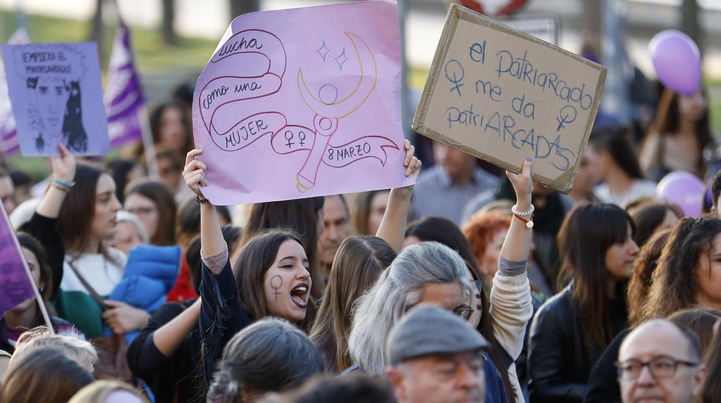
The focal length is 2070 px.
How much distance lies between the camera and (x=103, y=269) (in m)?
12.4

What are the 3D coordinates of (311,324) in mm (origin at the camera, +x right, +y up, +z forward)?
(-227, -572, 9664)

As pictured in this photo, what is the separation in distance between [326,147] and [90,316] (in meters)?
2.38

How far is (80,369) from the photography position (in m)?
7.05

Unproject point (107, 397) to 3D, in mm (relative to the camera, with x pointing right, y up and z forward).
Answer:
(-753, -583, 6168)

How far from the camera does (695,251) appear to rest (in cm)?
968

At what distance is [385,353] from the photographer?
24.7ft

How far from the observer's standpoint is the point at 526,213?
29.4 feet

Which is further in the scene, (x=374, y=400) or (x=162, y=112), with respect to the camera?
(x=162, y=112)

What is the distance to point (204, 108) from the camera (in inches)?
361

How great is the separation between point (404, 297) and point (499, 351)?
54.0 inches

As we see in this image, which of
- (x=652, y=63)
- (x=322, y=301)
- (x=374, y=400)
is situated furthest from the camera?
(x=652, y=63)

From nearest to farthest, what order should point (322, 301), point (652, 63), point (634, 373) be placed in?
point (634, 373) < point (322, 301) < point (652, 63)

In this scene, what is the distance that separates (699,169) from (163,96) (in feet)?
77.7

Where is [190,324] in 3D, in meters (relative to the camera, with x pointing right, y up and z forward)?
(-0.81, -0.59, 9.85)

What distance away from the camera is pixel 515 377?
30.0ft

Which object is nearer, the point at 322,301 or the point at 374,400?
the point at 374,400

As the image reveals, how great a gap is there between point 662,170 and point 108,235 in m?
7.97

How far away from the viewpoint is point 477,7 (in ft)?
63.6

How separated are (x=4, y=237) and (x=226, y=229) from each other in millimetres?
2013

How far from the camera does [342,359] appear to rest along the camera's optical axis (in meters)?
8.55

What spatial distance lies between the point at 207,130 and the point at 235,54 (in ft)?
1.25
